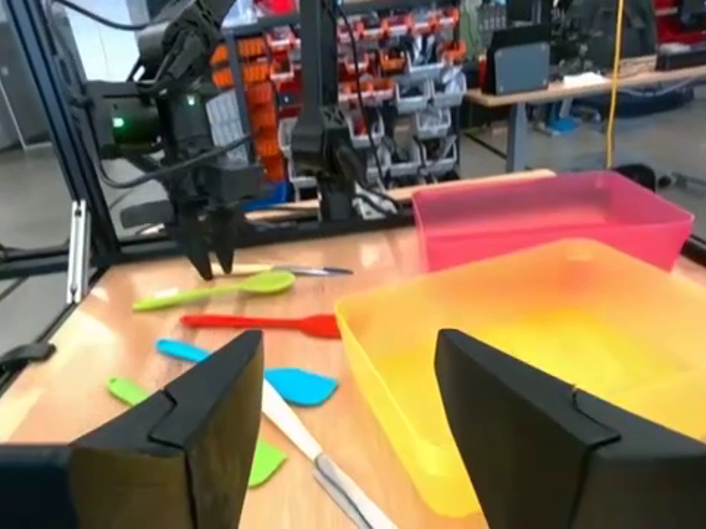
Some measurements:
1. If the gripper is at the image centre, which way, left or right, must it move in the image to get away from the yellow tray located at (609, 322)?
left
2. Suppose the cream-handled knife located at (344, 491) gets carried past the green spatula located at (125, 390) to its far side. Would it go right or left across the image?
left
